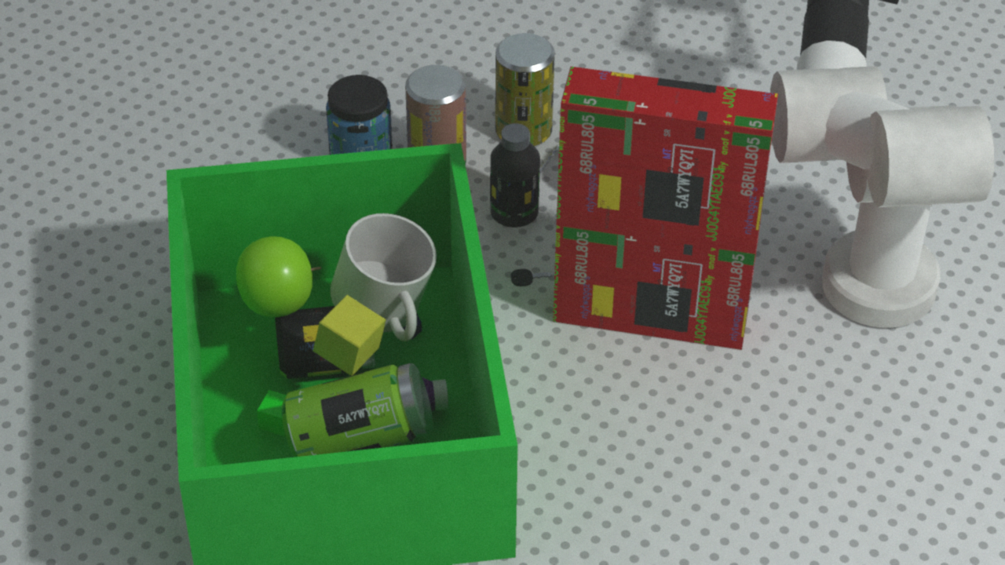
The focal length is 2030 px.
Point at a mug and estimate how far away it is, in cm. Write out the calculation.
Pixel: (385, 269)
Opposite edges: (339, 258), (426, 286)
Size in the image = √((426 - 339)² + (286 - 258)²) = 91 px
True size ≈ 9.0 cm
Depth = focal length · true size / size in the image = 2030 · 9.0 / 91 = 200.8 cm
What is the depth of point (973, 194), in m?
1.93
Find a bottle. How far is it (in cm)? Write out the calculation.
Pixel: (514, 178)
Opposite edges: (490, 175), (539, 175)
Size in the image = 539 - 490 = 49 px
True size ≈ 5.3 cm
Depth = focal length · true size / size in the image = 2030 · 5.3 / 49 = 219.6 cm
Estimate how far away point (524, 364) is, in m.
2.10
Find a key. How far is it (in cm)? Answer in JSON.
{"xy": [526, 277], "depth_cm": 218.0}
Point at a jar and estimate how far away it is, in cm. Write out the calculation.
Pixel: (358, 115)
Opposite edges: (327, 115), (390, 111)
Size in the image = √((390 - 327)² + (115 - 111)²) = 63 px
True size ≈ 7.0 cm
Depth = focal length · true size / size in the image = 2030 · 7.0 / 63 = 225.6 cm
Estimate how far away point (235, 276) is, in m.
2.15
